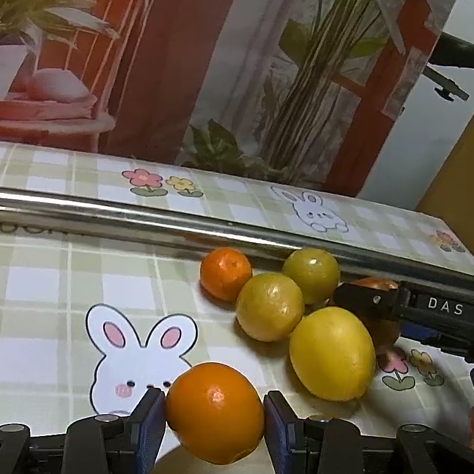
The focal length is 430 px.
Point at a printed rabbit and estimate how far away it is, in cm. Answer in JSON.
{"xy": [142, 361], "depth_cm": 25.3}
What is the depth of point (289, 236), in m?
0.359
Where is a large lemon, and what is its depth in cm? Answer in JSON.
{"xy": [332, 353], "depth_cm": 25.3}
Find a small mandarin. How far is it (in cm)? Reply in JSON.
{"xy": [226, 273], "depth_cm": 29.9}
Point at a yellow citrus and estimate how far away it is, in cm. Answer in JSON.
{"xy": [270, 306], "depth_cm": 27.7}
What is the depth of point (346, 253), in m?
0.378
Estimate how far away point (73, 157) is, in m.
0.401
